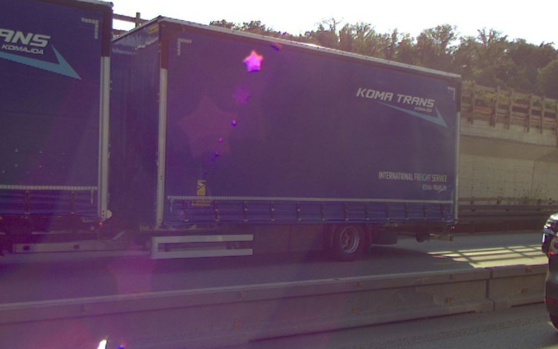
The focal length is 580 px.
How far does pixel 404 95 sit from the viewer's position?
505 inches

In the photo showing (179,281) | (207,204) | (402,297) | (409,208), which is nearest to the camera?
(402,297)

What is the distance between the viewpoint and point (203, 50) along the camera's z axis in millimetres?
9578

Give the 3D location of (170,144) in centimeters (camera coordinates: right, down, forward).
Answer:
(-176, -47, 925)

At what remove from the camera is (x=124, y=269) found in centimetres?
881

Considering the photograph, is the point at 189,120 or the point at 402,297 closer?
the point at 402,297

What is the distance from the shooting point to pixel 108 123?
8532mm

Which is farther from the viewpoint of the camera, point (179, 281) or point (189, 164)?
point (189, 164)

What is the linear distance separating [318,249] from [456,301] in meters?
5.49

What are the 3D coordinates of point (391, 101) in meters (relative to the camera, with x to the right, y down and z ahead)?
(2.30, -1.47, 12.67)

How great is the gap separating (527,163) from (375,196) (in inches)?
860

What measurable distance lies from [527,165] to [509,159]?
1.75m

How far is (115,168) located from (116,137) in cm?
45

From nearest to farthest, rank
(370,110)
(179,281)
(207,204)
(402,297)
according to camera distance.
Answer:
1. (402,297)
2. (179,281)
3. (207,204)
4. (370,110)

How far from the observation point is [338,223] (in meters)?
11.8

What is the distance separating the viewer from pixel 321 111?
37.3 feet

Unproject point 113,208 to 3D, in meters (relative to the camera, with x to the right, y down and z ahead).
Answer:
(-2.51, 0.50, 8.59)

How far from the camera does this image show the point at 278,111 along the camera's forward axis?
10.7m

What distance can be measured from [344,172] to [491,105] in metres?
17.3

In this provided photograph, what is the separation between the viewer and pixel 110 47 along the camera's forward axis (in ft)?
28.0

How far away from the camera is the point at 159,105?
9249 millimetres

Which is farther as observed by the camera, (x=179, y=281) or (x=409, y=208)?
(x=409, y=208)

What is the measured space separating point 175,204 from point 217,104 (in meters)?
1.79
